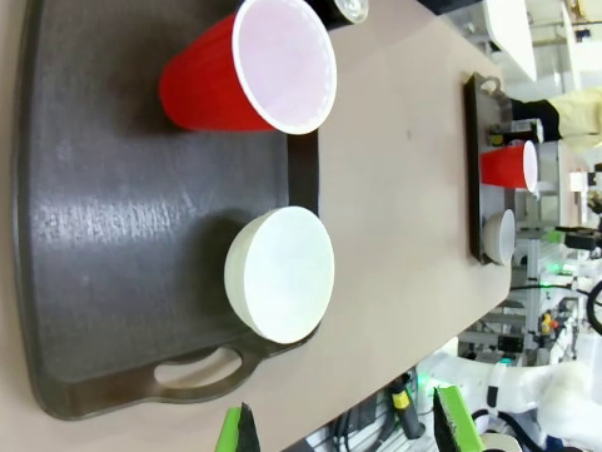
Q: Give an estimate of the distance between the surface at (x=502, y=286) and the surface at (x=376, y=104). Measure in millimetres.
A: approximately 723mm
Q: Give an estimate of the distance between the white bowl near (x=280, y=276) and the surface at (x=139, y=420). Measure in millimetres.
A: approximately 173mm
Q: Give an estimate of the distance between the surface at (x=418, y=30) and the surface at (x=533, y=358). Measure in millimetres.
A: approximately 2424mm
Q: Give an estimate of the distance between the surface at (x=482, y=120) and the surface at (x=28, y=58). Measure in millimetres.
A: approximately 827mm
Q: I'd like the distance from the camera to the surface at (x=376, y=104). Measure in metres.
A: approximately 0.602m
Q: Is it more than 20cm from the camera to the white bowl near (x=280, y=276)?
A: yep
